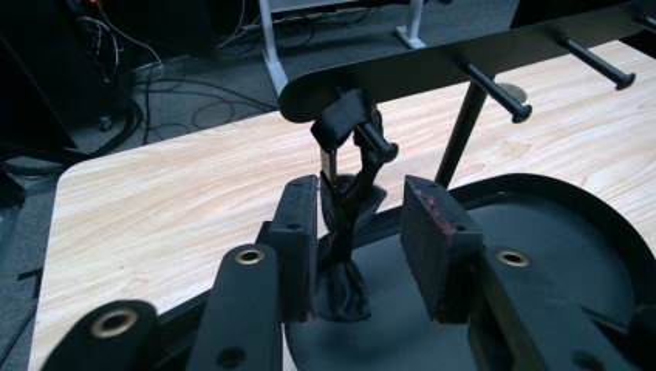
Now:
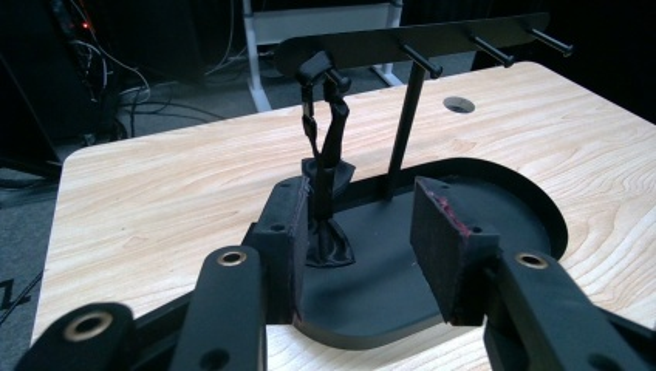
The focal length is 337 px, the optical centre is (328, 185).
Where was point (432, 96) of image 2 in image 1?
hidden
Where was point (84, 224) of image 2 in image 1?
[79, 262]
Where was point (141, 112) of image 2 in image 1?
[156, 90]
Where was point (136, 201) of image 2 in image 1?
[136, 231]
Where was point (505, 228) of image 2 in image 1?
[571, 263]
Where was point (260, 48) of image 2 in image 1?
[275, 16]
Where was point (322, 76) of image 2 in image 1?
[352, 131]
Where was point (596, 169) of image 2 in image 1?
out of view
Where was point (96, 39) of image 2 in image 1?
[104, 14]
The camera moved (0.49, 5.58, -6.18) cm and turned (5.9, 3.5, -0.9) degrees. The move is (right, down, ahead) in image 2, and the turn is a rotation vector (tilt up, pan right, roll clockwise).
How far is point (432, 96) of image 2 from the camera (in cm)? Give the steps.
Match in image 1: hidden, so can't triangulate
Depth by eye ≈ 54.4 cm
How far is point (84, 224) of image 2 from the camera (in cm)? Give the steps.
Match in image 1: (79, 262)
Lens distortion: small
Without the rotation = (79, 262) rotated by (-5.9, -3.5, 0.9) degrees = (36, 300)
Shift in y = 300 − 224 = 76 px
Pixels from centre = 300 − 185 = 115 px
Depth = (focal length × move down − pixels from centre × move ahead) / shift = (337 × 5.58 − 115 × (-6.18)) / 76 = (1880.46 − (-710.7)) / 76 = 2591.16 / 76 = 34.1 cm
